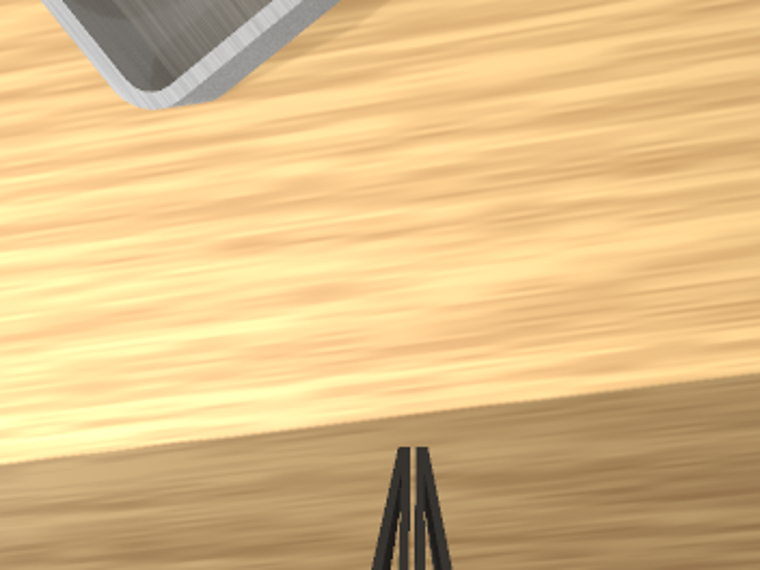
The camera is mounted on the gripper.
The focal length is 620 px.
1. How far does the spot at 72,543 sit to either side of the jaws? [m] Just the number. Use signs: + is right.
-0.150
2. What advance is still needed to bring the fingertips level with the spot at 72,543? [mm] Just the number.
88
